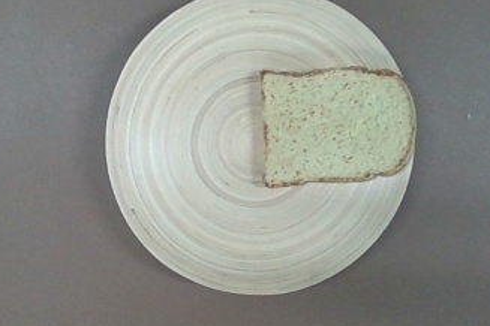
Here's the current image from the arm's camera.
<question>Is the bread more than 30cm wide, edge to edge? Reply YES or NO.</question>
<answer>NO.</answer>
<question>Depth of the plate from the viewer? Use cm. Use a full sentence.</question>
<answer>The camera sees the plate at a depth of 60.2cm.</answer>
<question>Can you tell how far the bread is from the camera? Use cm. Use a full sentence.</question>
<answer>Relative to the camera, the bread sits at a depth of 56.1cm.</answer>
